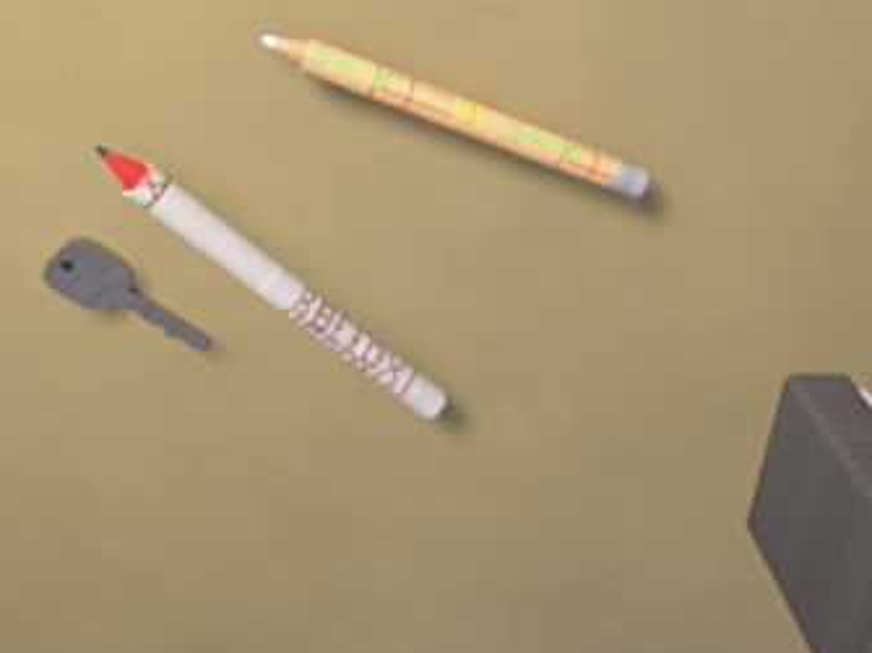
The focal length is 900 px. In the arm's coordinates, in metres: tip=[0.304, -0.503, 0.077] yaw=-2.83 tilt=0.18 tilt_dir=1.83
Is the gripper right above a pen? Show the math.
Pen: pixel (462, 115)
Where the gripper would land: (366, 23)
Gap right in the image: about 0.024 m
Gap up in the image: about -0.020 m
Image right, in the arm's axes = (cos(yaw), sin(yaw)) = (cos(-2.83), sin(-2.83)) = (-0.952, -0.307)
Image up, in the arm's axes = (-sin(yaw), cos(yaw)) = (0.307, -0.952)
Move = gap right * image right + gap up * image up = 0.024 * (-0.952, -0.307) + (-0.020) * (0.307, -0.952) = (-0.029, 0.012) m
New position = tip + move = (0.304, -0.503) + (-0.029, 0.012) = (0.275, -0.491) m
Distance to move = sqrt((-0.029)^2 + 0.012^2) = 0.031 m
Lined up (within 0.02 m)? 0.031 >= 0.02, so no
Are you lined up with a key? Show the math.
Key: pixel (108, 284)
Where the gripper would land: (366, 23)
Gap right in the image: about -0.075 m
Gap up in the image: about -0.081 m
Image right, in the arm's axes = (cos(yaw), sin(yaw)) = (cos(-2.83), sin(-2.83)) = (-0.952, -0.307)
Image up, in the arm's axes = (-sin(yaw), cos(yaw)) = (0.307, -0.952)
Move = gap right * image right + gap up * image up = -0.075 * (-0.952, -0.307) + (-0.081) * (0.307, -0.952) = (0.047, 0.100) m
New position = tip + move = (0.304, -0.503) + (0.047, 0.100) = (0.351, -0.403) m
Distance to move = sqrt(0.047^2 + 0.100^2) = 0.110 m
Lined up (within 0.02 m)? 0.110 >= 0.02, so no
